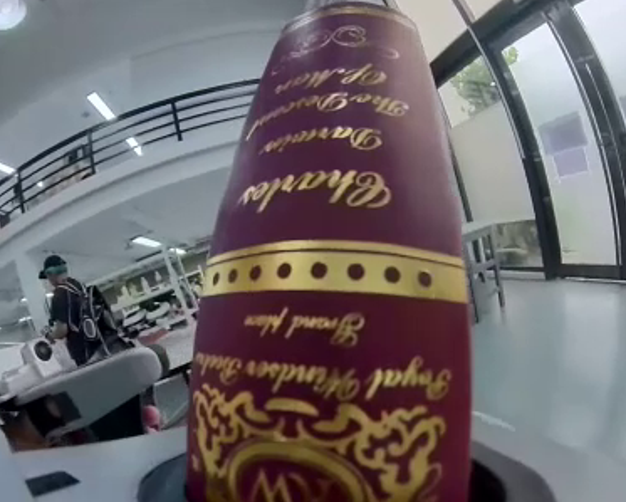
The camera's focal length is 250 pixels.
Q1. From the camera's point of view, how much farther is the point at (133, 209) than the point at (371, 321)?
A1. 3.42 metres

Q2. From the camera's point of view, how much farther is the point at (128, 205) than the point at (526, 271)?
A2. 0.99 metres

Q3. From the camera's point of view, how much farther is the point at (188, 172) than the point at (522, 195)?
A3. 1.05 metres

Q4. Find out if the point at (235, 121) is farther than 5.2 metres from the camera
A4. no

